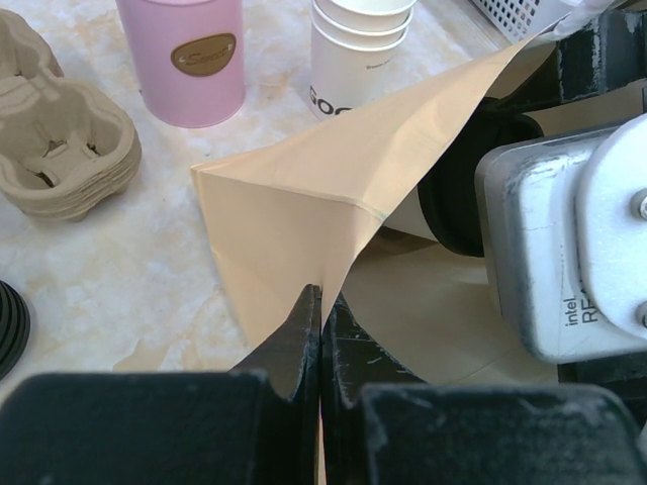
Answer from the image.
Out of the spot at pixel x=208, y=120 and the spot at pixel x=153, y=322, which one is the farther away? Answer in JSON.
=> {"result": "spot at pixel x=208, y=120"}
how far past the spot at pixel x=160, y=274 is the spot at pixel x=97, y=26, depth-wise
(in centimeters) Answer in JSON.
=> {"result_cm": 12.1}
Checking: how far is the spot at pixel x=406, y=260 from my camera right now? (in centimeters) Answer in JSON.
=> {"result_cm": 37.6}
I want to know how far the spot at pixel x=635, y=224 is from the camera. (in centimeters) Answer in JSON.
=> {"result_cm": 7.1}
